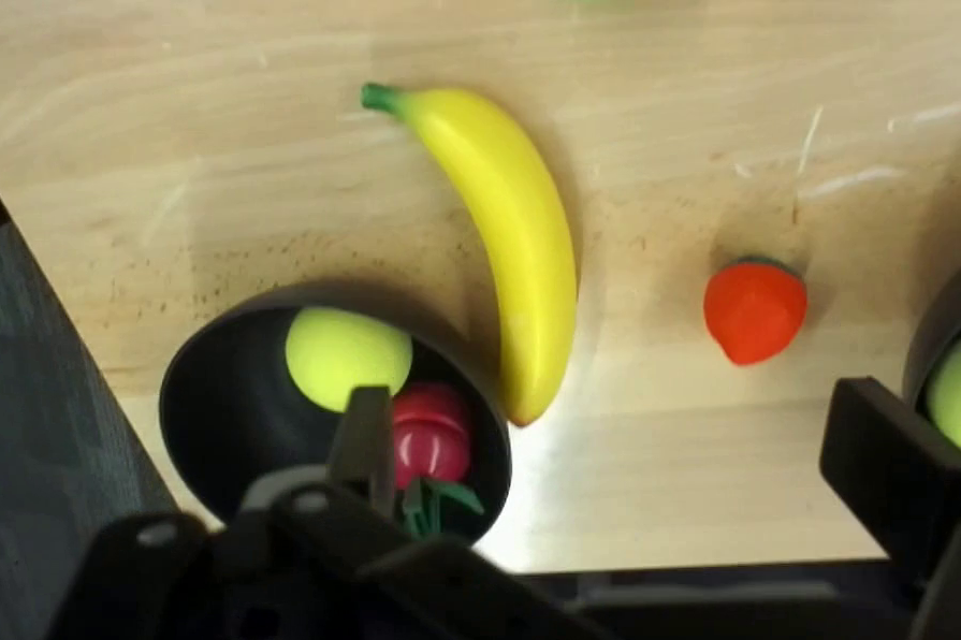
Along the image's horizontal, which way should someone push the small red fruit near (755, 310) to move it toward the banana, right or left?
Left.

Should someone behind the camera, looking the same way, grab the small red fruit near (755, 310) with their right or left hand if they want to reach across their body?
Left.

